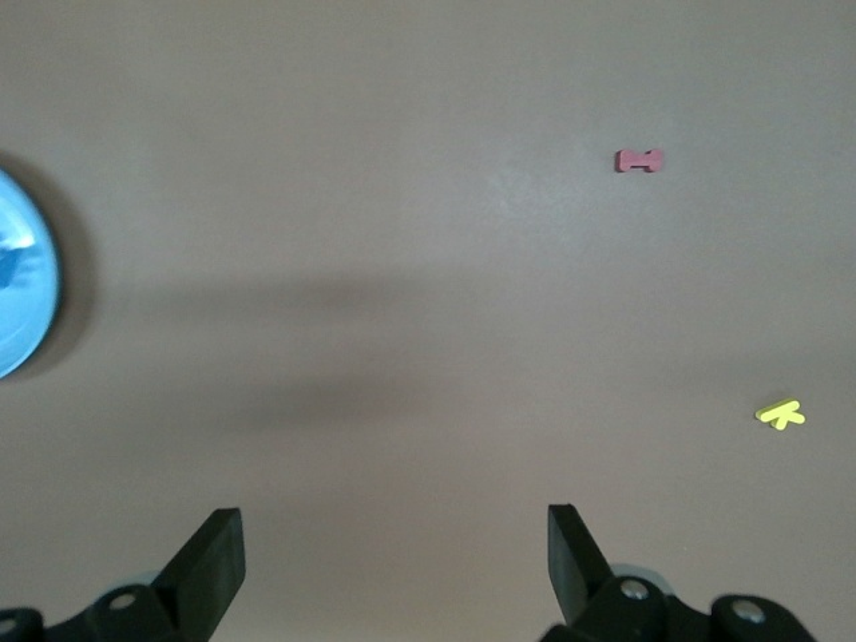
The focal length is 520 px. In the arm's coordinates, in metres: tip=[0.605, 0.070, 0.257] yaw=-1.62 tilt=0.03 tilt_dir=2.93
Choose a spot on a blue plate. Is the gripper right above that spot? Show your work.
Blue plate: pixel (28, 253)
Spot straight below the gripper: (416, 351)
Error right in the image ≈ -0.295 m
Error up in the image ≈ 0.085 m
Image right, in the arm's axes = (cos(yaw), sin(yaw)) = (cos(-1.62), sin(-1.62)) = (-0.049, -0.999)
Image up, in the arm's axes = (-sin(yaw), cos(yaw)) = (0.999, -0.049)
Move = error right × image right + error up × image up = -0.295 × (-0.049, -0.999) + 0.085 × (0.999, -0.049) = (0.099, 0.291) m
New position = tip + move = (0.605, 0.070) + (0.099, 0.291) = (0.704, 0.361) m
Length of the move = √(0.099² + 0.291²) = 0.307 m
Lined up (within 0.02 m)? 0.307 ≥ 0.02, so no
